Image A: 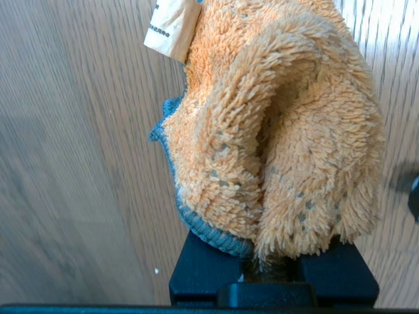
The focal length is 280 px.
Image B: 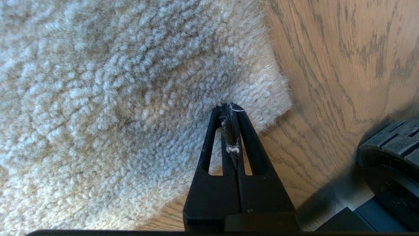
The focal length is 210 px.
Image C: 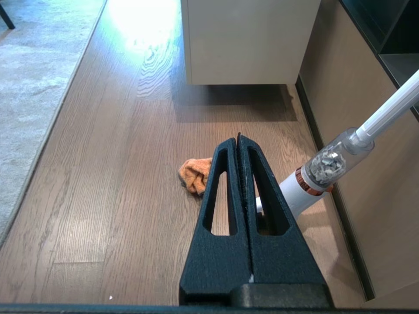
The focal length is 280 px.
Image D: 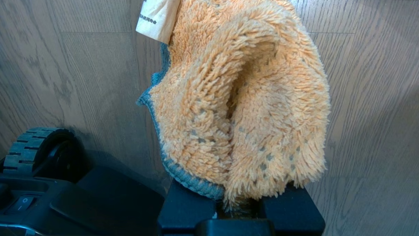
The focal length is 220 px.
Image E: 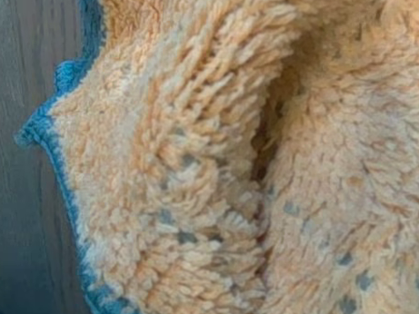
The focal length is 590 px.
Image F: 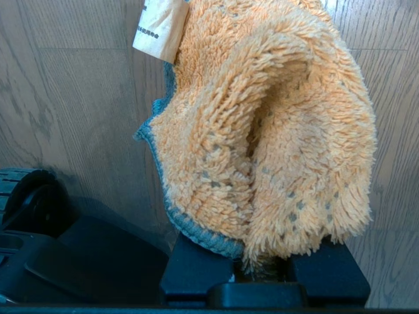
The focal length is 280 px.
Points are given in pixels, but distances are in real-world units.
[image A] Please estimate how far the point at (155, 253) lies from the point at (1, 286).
Somewhere around 43.9 cm.

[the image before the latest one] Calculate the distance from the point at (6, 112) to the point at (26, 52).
About 5.0 cm apart.

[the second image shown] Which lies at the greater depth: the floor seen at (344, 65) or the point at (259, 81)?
It's the floor seen at (344, 65).

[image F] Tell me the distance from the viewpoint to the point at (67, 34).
39.0 cm, roughly.

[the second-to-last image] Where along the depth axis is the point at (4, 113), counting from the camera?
About 43.8 cm from the camera.

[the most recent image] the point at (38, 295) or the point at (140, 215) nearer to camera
That would be the point at (38, 295).

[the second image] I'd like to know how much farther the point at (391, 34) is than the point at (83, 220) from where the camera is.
It's 3.6 cm farther away.

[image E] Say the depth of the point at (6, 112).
I'd say 43.7 cm.

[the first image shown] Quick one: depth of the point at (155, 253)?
41.9 cm from the camera.

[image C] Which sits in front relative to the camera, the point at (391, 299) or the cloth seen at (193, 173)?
The point at (391, 299) is nearer.

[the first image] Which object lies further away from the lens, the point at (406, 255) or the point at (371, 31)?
Farther: the point at (406, 255)

